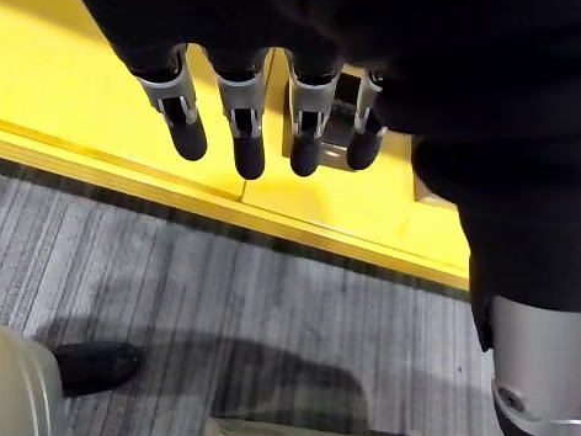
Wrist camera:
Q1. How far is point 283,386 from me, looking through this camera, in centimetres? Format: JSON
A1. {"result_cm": 55.7}

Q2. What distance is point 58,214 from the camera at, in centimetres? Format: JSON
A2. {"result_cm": 55.0}

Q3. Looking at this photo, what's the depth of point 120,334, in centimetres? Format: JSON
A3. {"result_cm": 52.4}

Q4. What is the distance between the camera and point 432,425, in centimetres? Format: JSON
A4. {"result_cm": 60.7}

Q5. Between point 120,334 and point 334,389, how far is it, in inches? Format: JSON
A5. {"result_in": 12.6}

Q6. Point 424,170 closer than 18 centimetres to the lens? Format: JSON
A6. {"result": true}

